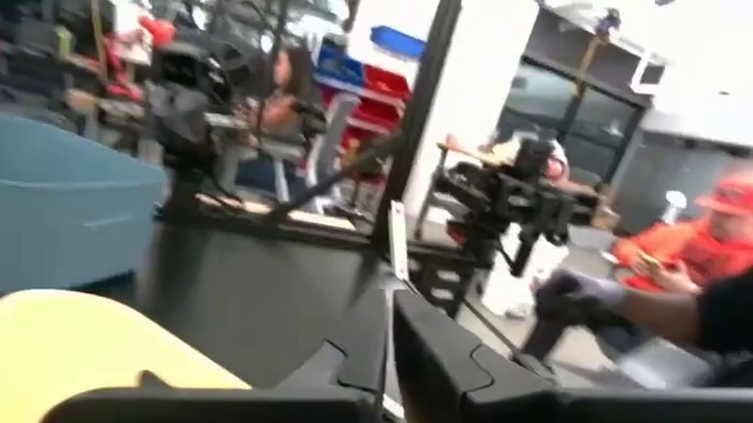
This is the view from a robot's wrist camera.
1. Does the blue bin at (44, 199) lie closer than 600 mm to the tips of the claw? (yes/no)
Yes
